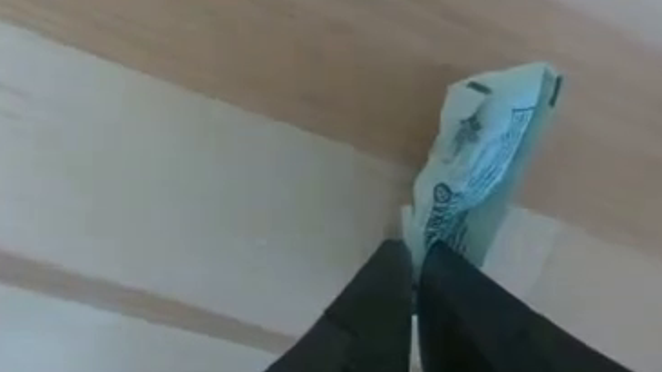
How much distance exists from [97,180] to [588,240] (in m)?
0.093

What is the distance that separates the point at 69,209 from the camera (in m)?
0.102

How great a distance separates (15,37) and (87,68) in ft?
0.037

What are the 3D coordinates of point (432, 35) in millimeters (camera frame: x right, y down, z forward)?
(17, -25, 98)

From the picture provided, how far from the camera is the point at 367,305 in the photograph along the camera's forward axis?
7.8cm

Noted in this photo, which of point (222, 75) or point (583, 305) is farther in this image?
point (583, 305)

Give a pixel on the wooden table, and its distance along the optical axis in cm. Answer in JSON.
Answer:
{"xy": [48, 124], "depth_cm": 9.6}

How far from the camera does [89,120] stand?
9.7 centimetres

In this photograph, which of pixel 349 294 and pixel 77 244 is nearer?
pixel 349 294

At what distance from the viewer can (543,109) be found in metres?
0.099

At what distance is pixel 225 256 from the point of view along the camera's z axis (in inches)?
4.27

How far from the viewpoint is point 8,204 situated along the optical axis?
0.100 meters

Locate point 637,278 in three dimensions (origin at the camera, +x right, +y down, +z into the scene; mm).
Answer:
(64, 19, 121)

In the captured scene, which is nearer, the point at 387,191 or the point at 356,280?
the point at 356,280

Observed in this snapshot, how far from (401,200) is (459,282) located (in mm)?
26

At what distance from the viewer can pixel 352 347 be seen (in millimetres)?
67

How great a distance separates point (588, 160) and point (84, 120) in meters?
0.090

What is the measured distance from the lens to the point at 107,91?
0.095 meters
